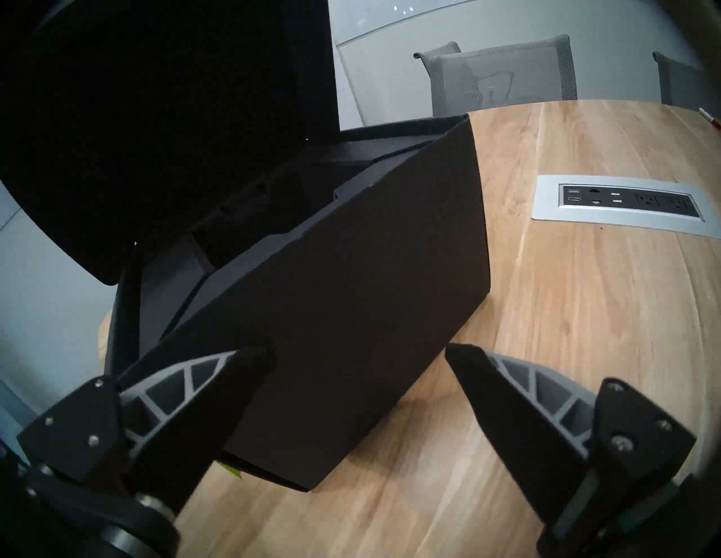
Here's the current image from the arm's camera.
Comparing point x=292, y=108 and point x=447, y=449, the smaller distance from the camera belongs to point x=447, y=449.
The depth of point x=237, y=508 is 0.171 metres.
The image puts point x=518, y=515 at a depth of 0.120 metres.
